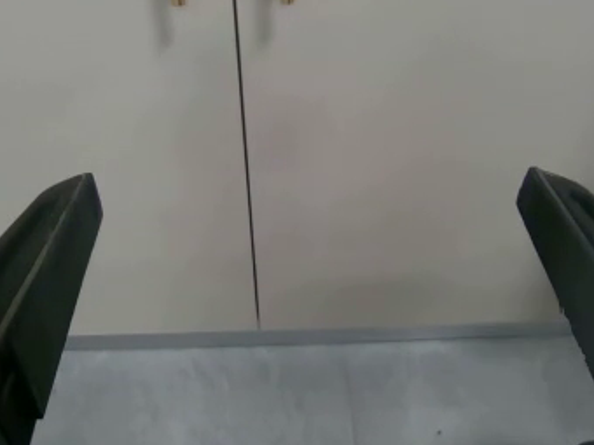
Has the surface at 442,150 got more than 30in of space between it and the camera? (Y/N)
N
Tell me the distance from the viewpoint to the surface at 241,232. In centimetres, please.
58.5cm
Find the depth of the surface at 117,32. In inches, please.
16.7in
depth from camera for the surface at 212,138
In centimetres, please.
50.0cm
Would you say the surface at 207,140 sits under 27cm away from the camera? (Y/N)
N
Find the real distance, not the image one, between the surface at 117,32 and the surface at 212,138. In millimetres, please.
119mm
